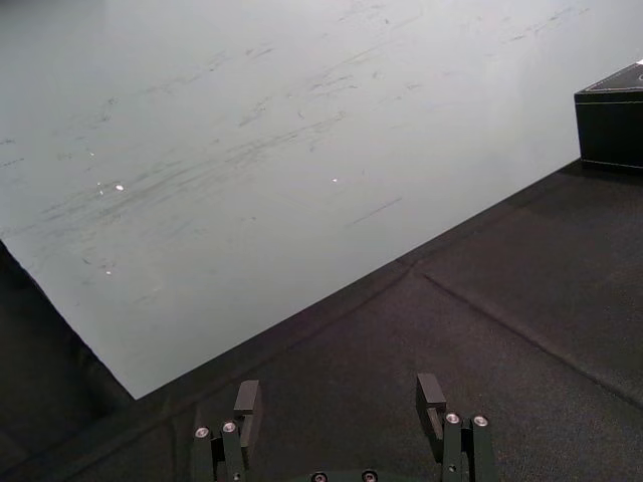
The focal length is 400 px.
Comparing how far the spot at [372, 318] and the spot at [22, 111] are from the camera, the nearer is the spot at [372, 318].
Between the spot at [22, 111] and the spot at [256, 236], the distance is 39.4 centimeters.
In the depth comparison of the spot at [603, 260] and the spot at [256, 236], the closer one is the spot at [603, 260].
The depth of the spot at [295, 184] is 67.0 centimeters.
